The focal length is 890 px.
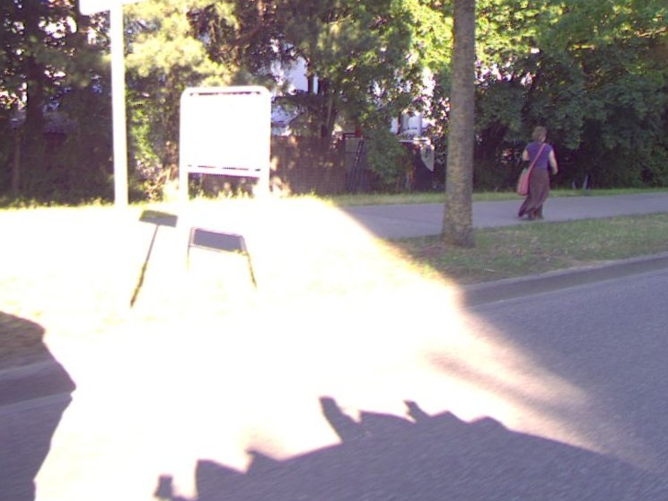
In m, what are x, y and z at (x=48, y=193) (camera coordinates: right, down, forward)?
(-6.76, -1.25, 20.41)

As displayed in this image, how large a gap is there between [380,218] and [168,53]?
608cm

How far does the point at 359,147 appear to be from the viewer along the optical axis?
30.1m

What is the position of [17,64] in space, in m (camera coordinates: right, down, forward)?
(-6.41, -3.60, 17.16)

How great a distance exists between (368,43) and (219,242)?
12712mm

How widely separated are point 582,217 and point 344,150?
43.4 feet

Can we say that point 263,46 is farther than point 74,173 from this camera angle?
Yes

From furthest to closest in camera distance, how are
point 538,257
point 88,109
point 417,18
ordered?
point 417,18
point 88,109
point 538,257

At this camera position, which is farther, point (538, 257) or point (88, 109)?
point (88, 109)

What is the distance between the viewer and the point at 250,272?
8803mm

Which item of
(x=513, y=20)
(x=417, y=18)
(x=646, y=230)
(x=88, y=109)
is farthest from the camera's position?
(x=513, y=20)

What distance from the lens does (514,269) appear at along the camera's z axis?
9562 mm

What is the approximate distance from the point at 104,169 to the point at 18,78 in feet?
16.5

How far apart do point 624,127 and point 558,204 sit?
10265 millimetres

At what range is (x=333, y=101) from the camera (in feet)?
93.7

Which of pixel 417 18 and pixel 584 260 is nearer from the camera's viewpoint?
pixel 584 260

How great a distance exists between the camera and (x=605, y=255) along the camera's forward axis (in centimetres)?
1110

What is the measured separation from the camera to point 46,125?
24442mm

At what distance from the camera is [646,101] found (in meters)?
26.6

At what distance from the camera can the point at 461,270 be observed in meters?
9.21

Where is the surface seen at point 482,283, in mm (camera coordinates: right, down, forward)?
(1338, 268, 8774)

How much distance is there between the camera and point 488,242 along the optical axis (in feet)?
36.5

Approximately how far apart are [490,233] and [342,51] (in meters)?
9.45
